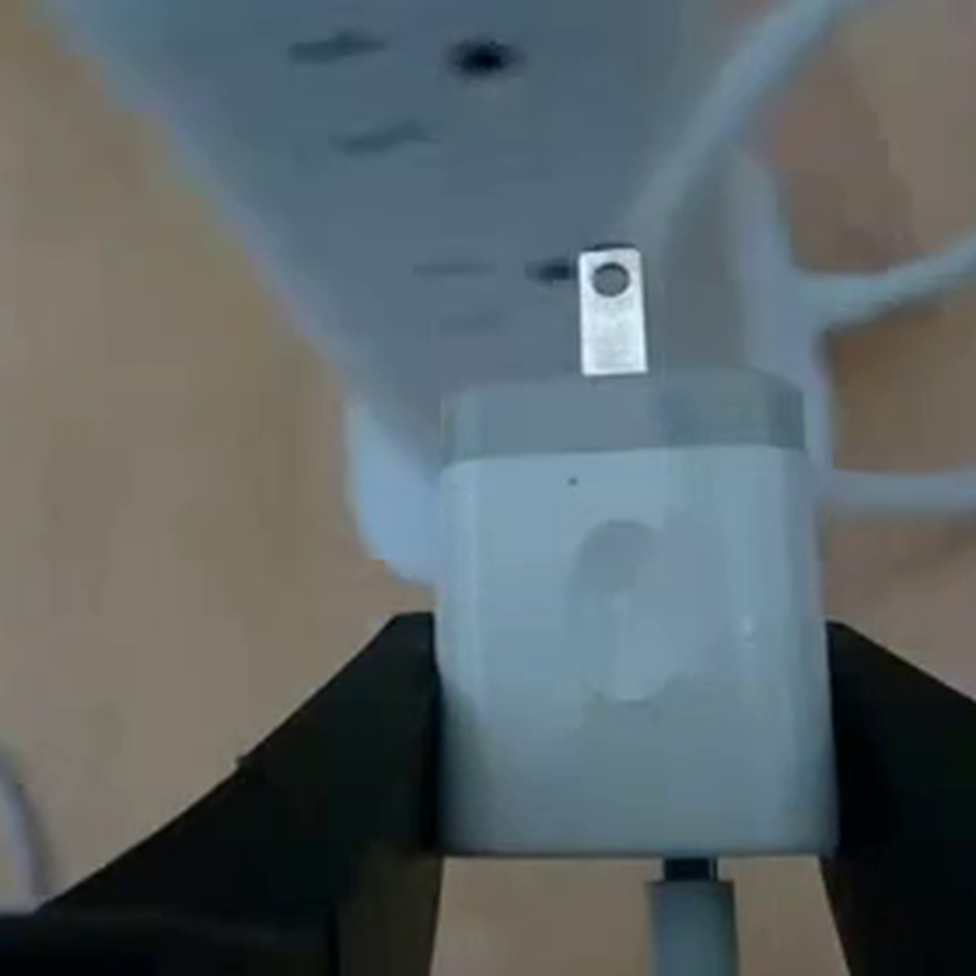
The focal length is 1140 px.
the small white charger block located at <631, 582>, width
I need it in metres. I'd put it at 0.030 m.
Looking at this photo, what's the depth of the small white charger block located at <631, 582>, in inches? 3.5 in.
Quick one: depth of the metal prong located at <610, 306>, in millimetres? About 102 mm.
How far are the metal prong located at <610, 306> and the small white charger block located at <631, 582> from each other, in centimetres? 2.7 cm
